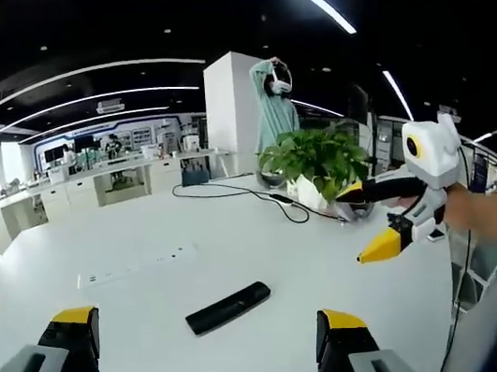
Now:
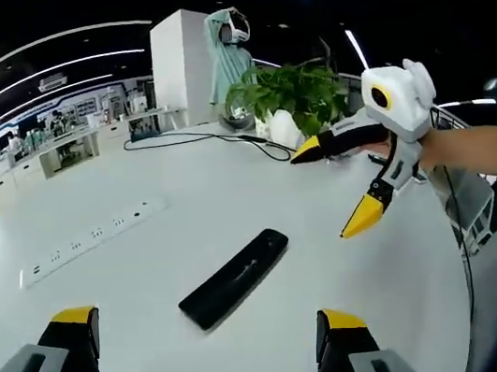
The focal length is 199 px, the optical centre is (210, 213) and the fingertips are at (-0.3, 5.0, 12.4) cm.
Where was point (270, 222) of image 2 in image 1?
[266, 277]
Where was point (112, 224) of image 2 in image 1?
[152, 260]
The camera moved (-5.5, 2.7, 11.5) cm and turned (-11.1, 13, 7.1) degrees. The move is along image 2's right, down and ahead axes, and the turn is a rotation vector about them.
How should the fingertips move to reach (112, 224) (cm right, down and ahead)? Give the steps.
Same point in image 1: (152, 260)
Lens distortion: small
Corrected for the turn = (152, 260) rotated by (11.1, -13, -7.1) degrees = (106, 233)
Shift in y = 233 − 224 = 9 px, too small to triangulate
Estimated depth ≈ 30.6 cm
Right of the camera ≈ -16.4 cm
Down from the camera ≈ 2.0 cm
Offset = (right, down, depth) − fingertips = (-16.4, 2.0, 30.6) − (-0.3, 5.0, 12.4) = (-16.1, -3.0, 18.2) cm
Is that point where the fingertips would close? no
